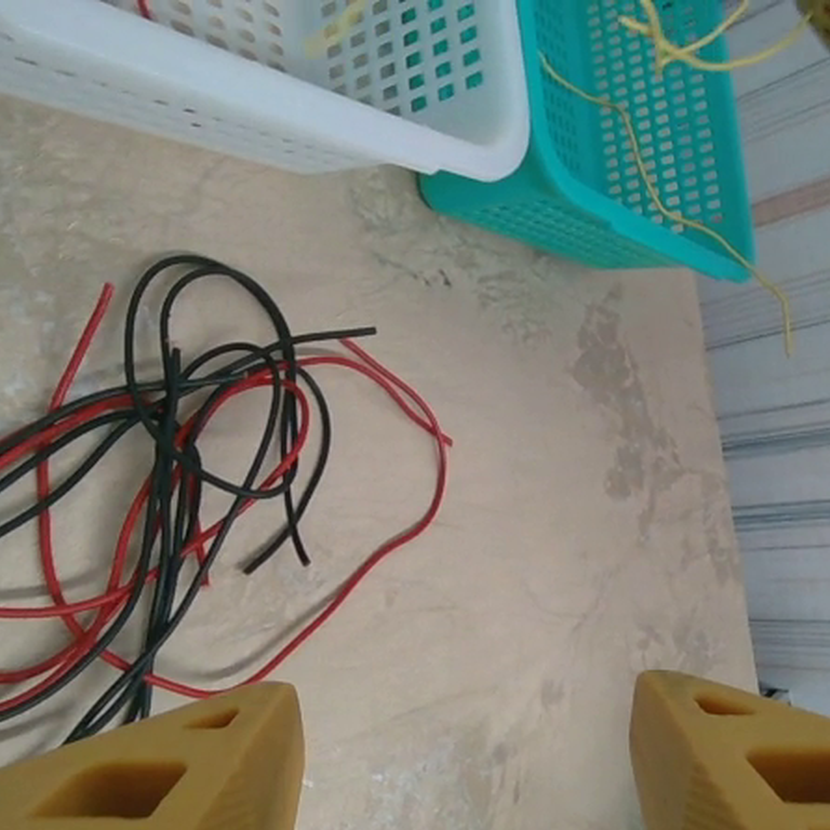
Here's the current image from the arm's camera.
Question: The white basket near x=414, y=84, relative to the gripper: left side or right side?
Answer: Confirmed: left.

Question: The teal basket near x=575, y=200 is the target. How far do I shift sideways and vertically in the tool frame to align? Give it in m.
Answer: The gripper should go 0.053 meters to the right and 0.026 meters up.

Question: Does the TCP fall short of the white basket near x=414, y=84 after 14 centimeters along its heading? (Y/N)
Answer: Y.

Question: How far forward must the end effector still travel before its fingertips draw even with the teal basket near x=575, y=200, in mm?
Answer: 278 millimeters along the approach axis.

